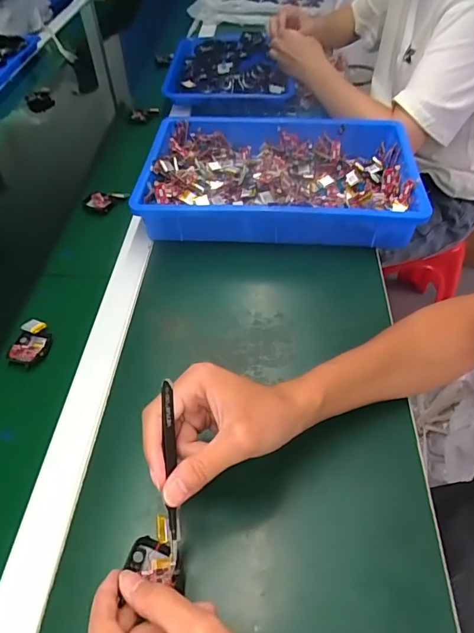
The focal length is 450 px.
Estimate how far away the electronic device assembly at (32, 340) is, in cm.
49.3
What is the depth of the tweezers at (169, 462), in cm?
31.4
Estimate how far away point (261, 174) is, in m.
0.606
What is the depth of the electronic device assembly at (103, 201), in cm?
67.2
